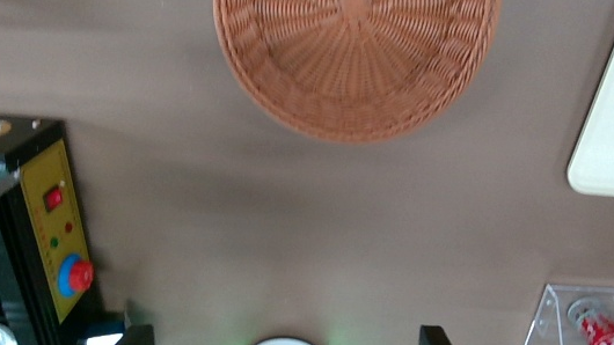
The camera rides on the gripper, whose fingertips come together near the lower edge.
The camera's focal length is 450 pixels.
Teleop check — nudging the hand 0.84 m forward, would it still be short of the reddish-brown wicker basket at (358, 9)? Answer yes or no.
No
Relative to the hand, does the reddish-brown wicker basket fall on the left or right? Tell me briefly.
Going by the photo, right.
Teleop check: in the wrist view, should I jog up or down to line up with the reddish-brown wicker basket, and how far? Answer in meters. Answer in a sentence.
I'd say 0.193 m up.
